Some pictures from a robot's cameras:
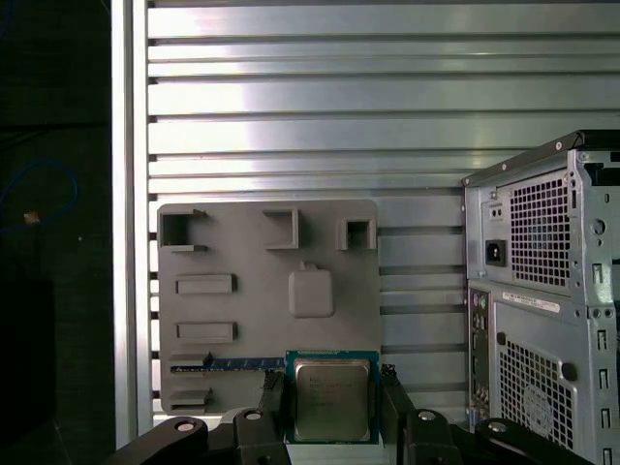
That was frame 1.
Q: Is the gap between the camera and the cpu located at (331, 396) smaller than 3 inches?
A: No
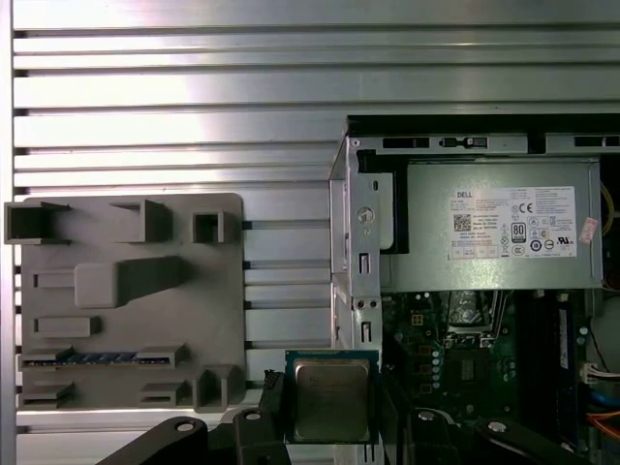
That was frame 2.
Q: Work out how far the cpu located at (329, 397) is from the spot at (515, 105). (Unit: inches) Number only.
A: 14.7
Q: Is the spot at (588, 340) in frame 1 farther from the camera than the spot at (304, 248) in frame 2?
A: No
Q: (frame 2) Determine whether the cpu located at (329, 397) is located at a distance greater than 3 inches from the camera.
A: Yes
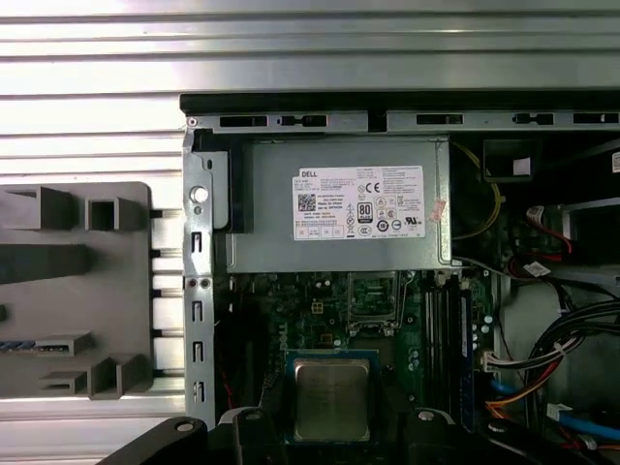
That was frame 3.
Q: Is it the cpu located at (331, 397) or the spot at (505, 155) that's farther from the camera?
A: spot at (505, 155)
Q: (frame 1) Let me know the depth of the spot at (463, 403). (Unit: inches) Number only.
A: 15.2
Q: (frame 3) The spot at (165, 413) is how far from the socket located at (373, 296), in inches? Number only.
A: 9.3
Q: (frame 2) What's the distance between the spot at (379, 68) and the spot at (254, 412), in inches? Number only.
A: 14.4
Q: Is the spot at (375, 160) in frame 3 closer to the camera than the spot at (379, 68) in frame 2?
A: Yes
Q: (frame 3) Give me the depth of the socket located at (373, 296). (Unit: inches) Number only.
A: 14.4
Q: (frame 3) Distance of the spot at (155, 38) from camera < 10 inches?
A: No
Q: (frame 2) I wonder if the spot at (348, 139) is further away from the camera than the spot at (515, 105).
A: No
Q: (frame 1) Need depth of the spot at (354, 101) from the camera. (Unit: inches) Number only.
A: 15.4
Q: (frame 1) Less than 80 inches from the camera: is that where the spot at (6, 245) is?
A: Yes
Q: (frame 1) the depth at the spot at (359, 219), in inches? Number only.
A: 13.6
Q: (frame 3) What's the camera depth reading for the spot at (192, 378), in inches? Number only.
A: 8.2
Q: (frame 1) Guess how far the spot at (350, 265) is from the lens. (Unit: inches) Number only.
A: 15.0
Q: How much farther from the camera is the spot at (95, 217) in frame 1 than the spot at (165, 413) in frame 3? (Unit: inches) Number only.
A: 33.6
